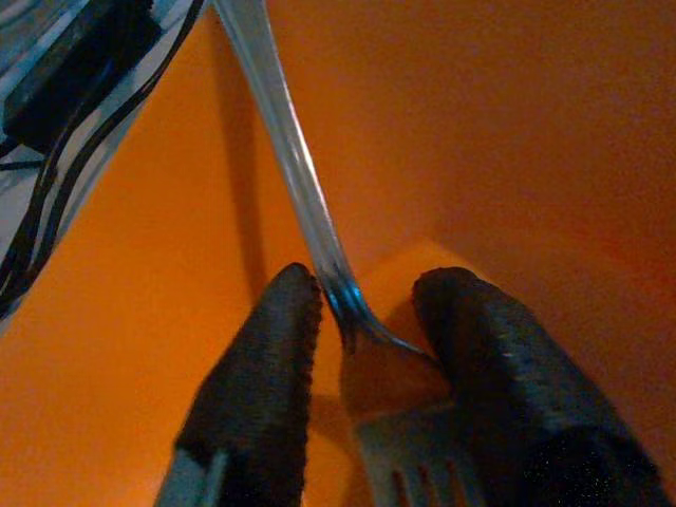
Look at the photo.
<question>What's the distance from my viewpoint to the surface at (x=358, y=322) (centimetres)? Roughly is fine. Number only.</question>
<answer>10</answer>
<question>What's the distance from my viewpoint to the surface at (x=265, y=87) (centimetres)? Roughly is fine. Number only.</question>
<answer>9</answer>
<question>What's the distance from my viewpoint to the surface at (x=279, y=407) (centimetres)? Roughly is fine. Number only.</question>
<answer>6</answer>
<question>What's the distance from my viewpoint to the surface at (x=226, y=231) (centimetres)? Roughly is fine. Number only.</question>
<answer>13</answer>
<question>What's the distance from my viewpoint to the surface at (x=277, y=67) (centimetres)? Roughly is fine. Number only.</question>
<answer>9</answer>
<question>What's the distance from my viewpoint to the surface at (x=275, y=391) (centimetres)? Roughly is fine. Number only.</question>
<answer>6</answer>
